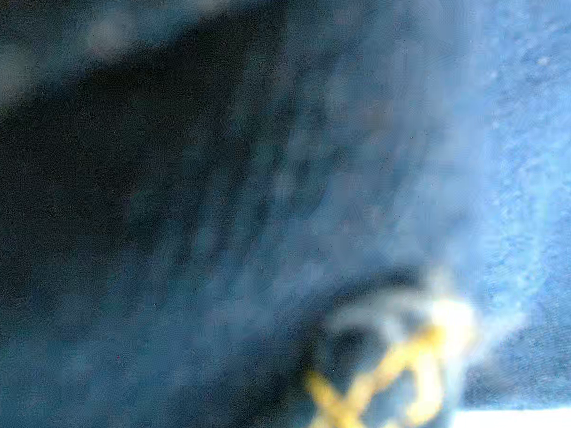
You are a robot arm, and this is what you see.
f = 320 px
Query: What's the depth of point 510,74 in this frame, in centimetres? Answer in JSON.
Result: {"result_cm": 6.8}
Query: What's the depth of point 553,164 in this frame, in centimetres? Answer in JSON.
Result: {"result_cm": 7.9}
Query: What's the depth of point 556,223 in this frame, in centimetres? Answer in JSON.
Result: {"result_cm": 8.8}
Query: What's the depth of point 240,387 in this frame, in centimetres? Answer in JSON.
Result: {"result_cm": 7.1}
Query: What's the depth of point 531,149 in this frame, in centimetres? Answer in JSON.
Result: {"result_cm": 7.6}
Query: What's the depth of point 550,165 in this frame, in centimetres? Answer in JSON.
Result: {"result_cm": 7.9}
